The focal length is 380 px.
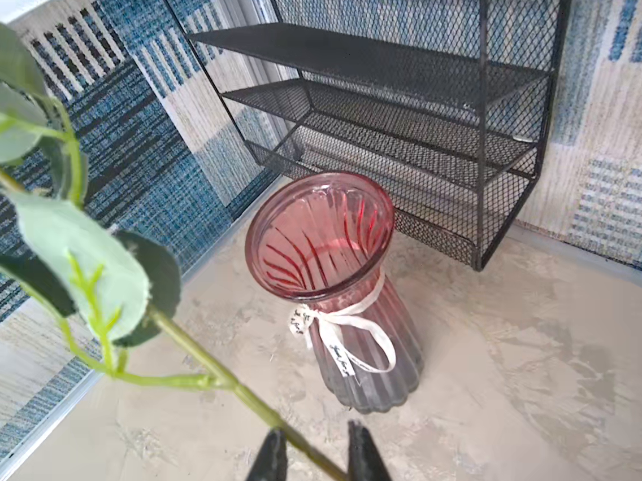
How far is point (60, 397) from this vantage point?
543mm

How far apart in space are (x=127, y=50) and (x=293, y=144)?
0.27 metres

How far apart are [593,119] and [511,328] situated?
19.7cm

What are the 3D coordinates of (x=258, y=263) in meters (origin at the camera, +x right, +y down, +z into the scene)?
(-0.040, 0.014, 0.246)

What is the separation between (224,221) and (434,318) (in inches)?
15.38

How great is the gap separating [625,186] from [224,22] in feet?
1.69

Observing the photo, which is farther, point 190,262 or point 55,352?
point 190,262

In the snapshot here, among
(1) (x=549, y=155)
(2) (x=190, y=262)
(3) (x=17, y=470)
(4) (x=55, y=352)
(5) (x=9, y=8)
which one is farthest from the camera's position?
(2) (x=190, y=262)

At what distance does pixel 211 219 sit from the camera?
0.63 meters

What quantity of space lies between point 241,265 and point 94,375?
24.9 cm

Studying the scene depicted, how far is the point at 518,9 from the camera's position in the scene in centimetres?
32.1

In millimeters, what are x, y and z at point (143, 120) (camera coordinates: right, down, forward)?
(-232, -147, 494)

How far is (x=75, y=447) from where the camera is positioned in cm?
44.3

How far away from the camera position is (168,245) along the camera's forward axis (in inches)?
23.19

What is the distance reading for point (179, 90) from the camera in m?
0.52

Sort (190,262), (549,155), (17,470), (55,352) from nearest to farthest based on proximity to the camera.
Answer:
(549,155) → (17,470) → (55,352) → (190,262)

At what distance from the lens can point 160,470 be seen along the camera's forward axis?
40.1 cm

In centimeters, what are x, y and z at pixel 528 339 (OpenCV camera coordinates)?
(20.3, 9.1, 37.8)

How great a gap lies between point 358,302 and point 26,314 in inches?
17.73

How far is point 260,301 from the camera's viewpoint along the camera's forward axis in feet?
1.62

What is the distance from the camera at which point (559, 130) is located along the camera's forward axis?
370mm

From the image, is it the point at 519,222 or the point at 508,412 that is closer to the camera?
the point at 508,412

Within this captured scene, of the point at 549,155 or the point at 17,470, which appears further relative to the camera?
the point at 17,470
